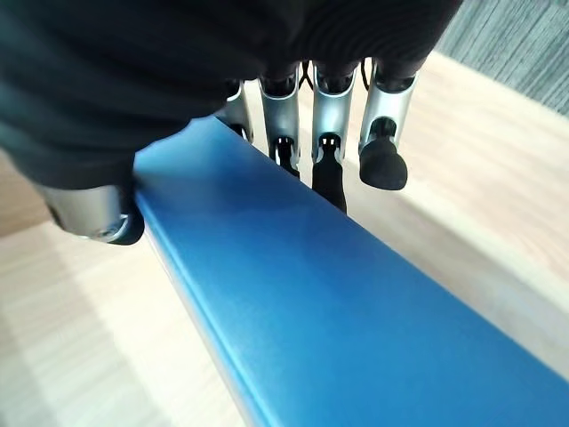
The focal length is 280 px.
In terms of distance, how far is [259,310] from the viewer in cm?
6.5

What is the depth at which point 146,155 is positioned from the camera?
4.13 inches

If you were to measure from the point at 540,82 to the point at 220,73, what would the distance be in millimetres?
562

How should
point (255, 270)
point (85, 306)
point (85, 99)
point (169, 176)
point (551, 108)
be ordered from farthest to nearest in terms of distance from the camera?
point (551, 108) → point (85, 306) → point (169, 176) → point (255, 270) → point (85, 99)

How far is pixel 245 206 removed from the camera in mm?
89

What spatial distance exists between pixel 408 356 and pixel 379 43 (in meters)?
0.075

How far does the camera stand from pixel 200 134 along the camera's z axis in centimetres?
11.7

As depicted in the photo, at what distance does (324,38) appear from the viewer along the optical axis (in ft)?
0.224

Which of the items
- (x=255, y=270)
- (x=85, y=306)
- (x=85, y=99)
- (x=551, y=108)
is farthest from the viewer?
(x=551, y=108)

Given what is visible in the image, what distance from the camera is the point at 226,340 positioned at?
0.197 feet

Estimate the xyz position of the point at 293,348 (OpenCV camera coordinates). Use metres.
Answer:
(0.005, 0.026, 0.060)

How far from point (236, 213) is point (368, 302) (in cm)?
4.5

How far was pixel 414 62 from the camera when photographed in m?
0.090

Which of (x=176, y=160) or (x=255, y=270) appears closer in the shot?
(x=255, y=270)

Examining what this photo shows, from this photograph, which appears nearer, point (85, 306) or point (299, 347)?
point (299, 347)

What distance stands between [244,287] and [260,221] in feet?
0.075

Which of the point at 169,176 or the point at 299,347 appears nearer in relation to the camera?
the point at 299,347

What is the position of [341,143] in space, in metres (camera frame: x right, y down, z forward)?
(0.038, -0.044, 0.149)

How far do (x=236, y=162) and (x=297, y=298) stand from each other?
0.059 meters

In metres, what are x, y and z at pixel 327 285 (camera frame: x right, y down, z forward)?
(0.014, 0.015, 0.071)

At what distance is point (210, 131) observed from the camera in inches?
4.73

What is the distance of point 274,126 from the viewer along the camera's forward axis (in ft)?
0.475

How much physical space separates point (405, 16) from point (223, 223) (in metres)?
0.069
